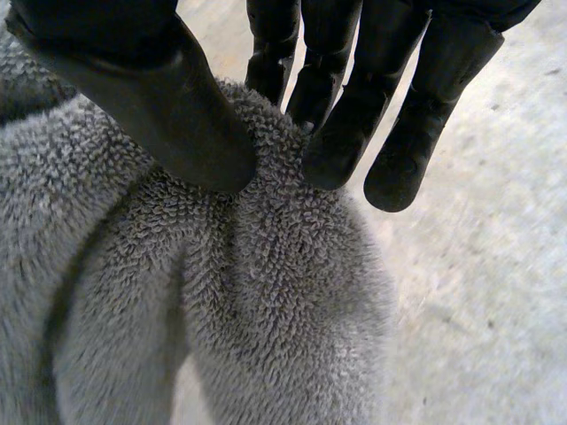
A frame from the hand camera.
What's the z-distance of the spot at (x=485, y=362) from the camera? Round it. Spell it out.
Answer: Fifty centimetres.
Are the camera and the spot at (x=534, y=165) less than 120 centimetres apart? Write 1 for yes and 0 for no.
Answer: 1
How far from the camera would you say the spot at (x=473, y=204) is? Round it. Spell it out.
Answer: Fifty-eight centimetres.
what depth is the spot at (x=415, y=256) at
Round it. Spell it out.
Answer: Fifty-seven centimetres.
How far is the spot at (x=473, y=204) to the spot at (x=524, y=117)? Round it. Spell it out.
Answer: Twenty centimetres.
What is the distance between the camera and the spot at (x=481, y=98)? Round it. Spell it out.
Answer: Sixty-five centimetres.
